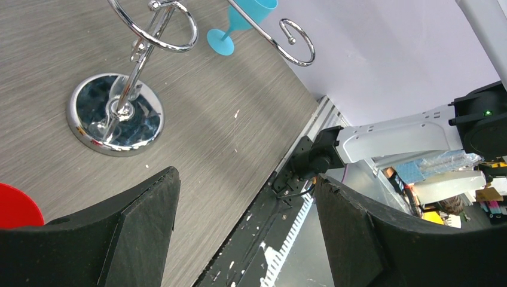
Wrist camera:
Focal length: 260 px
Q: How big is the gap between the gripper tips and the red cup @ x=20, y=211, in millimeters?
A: 217 mm
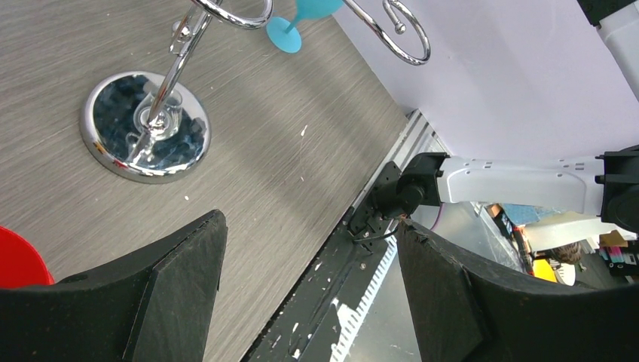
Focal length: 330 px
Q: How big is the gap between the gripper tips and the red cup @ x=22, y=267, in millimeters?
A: 191 mm
